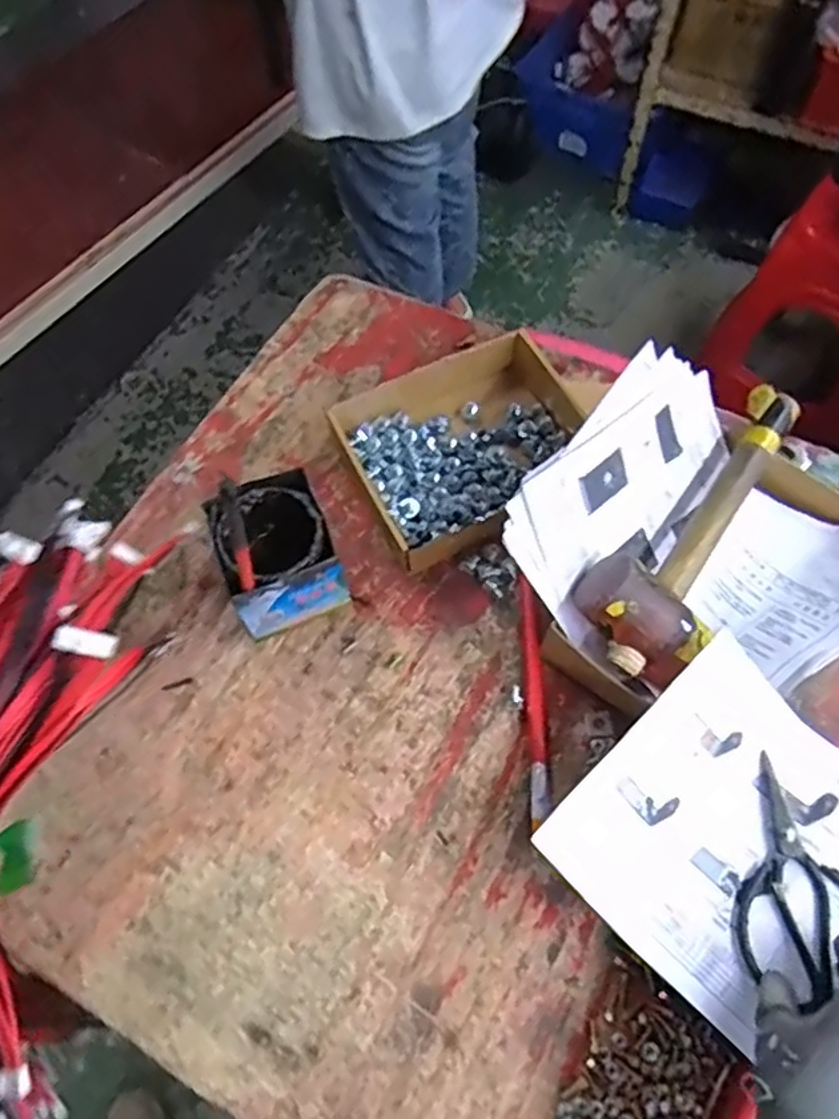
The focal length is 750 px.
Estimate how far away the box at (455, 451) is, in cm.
73.1
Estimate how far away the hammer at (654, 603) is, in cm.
61.6
